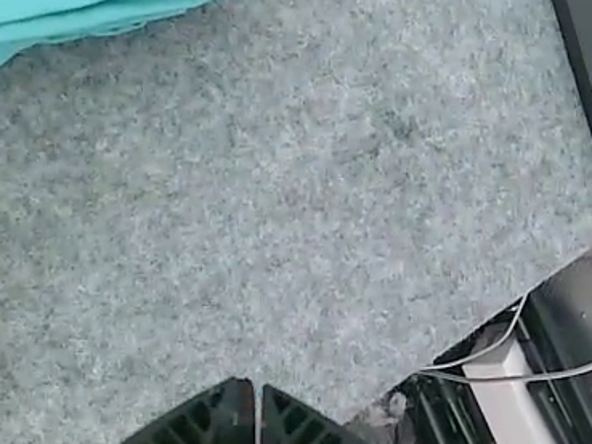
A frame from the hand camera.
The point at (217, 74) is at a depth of 29.5 centimetres.
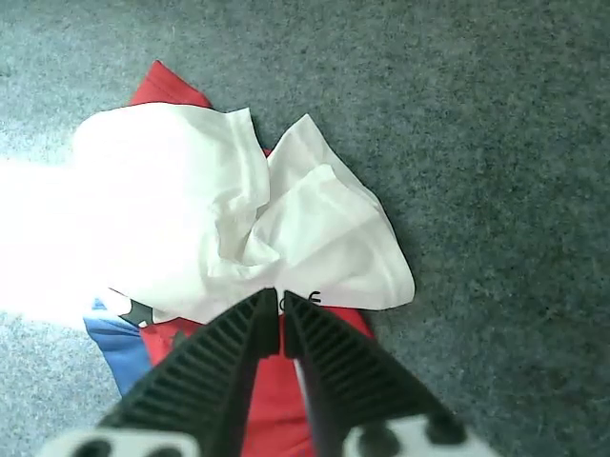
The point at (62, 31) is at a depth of 39.6 centimetres.
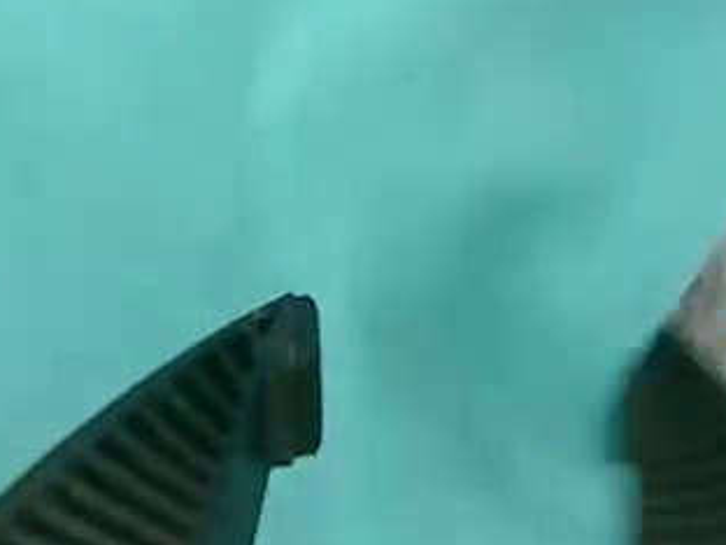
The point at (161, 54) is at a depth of 13.7 centimetres.
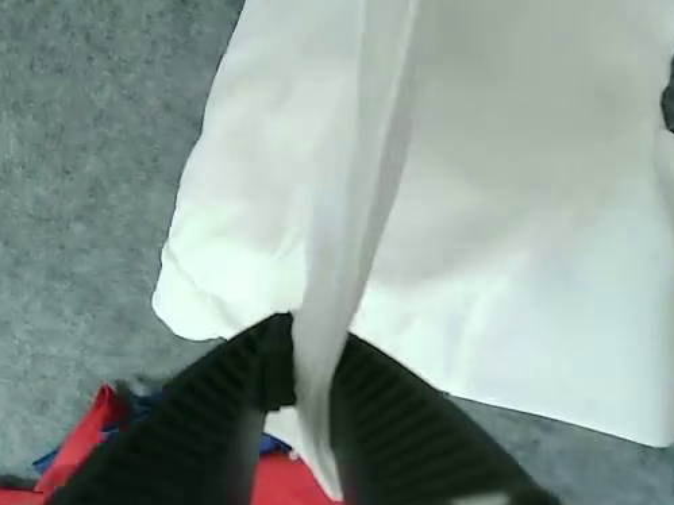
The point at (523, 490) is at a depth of 8.1 centimetres.
